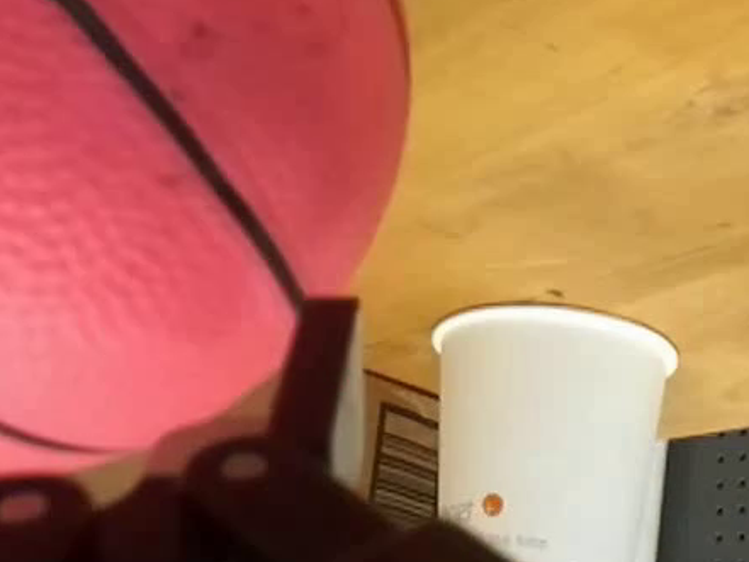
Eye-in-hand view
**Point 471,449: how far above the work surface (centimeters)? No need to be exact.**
Its height is 5 cm.

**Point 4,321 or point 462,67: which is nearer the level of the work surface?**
It's point 462,67.

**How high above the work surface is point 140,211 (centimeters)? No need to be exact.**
It's 9 cm up.

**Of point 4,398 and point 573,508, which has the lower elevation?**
It's point 573,508.

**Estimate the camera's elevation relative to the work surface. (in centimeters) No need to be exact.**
The camera is at 15 cm.

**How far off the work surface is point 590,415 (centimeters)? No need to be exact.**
It's 3 cm up.

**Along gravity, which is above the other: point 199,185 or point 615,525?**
Point 199,185 is higher.

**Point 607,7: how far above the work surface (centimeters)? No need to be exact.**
Its height is 0 cm.

